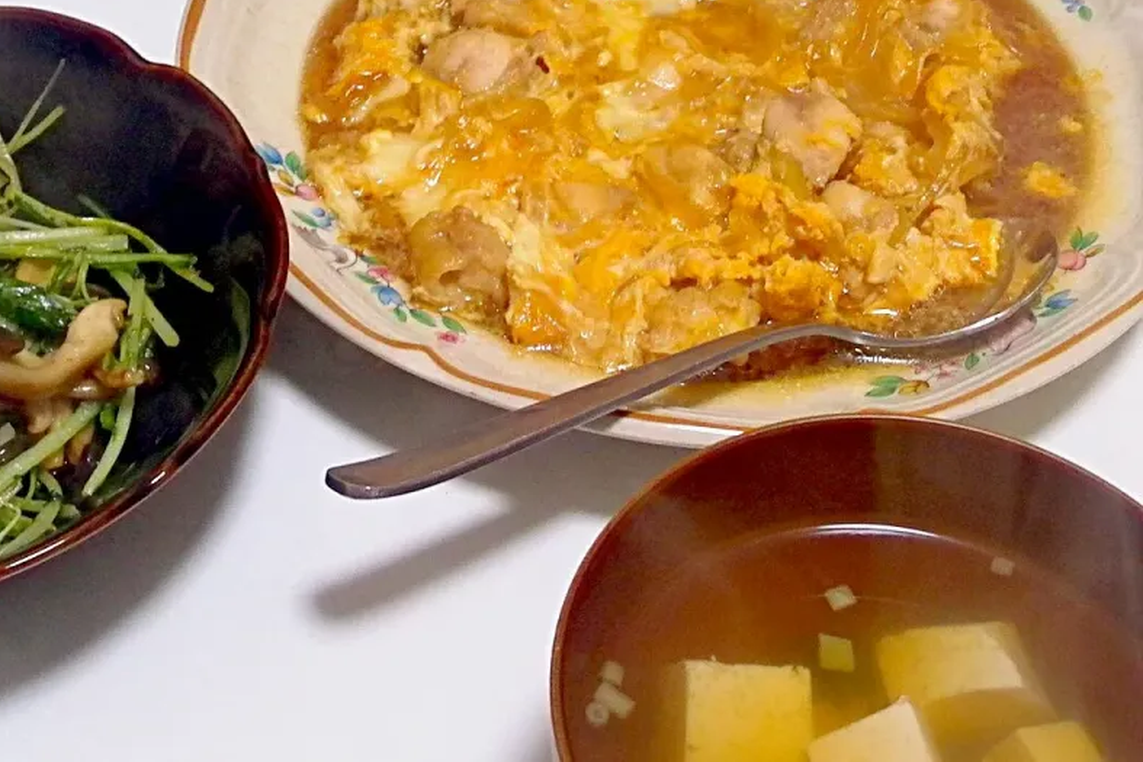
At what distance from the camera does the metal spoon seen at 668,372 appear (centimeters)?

Approximately 44.2 centimeters.

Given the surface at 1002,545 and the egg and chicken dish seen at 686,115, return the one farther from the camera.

The egg and chicken dish seen at 686,115.

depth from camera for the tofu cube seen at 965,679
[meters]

Approximately 0.377 meters.

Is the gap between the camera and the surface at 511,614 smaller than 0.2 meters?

No.

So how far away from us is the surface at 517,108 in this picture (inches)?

Approximately 21.5 inches.

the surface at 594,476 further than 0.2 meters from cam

Yes.

